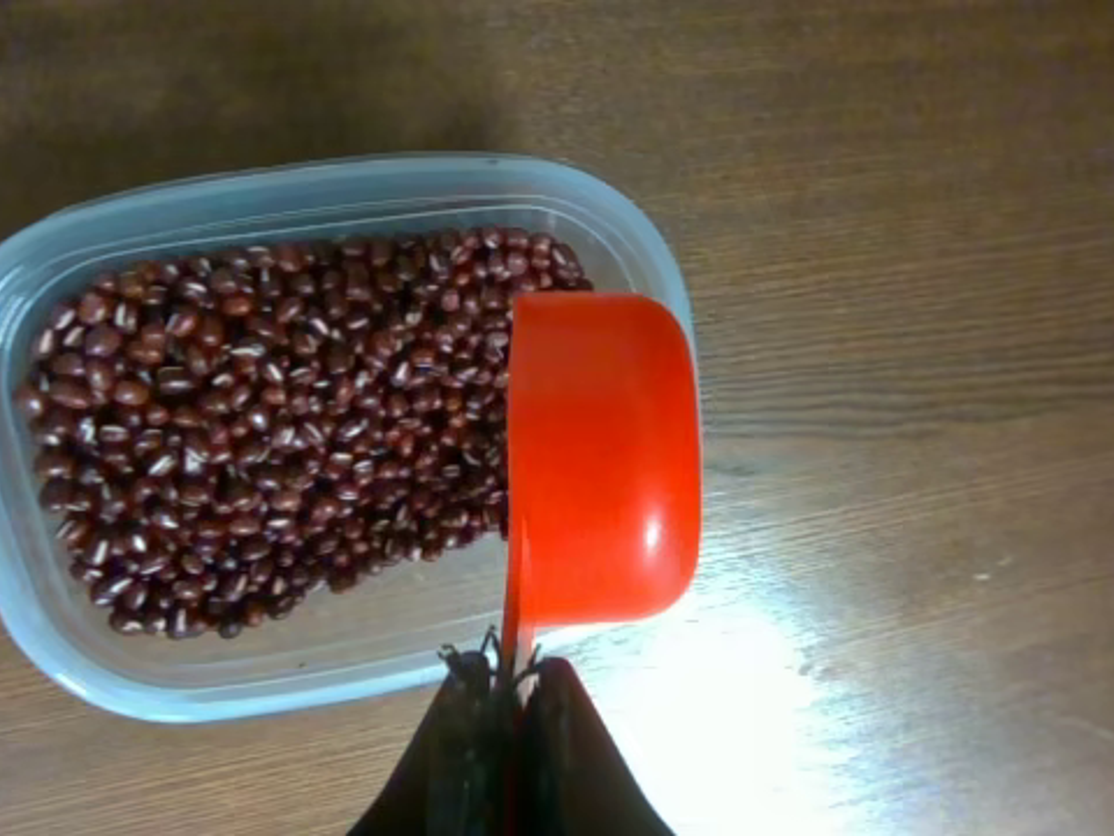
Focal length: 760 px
Q: Looking at the picture, is the bowl seen at (353, 649) down or up from the scoop seen at (606, 437)? Just say which.
A: Down.
Q: Is the scoop seen at (606, 437) narrow enough for fingers limited to a 4.1 centimeters opening?
A: Yep.
Q: Tell me whether the scoop seen at (606, 437) is left or right of the bowl seen at (353, 649) in the image.
A: Right.
Q: The bowl seen at (353, 649) is the goal; which way does the scoop seen at (606, 437) move relative to the camera: farther or closer?
A: Farther.
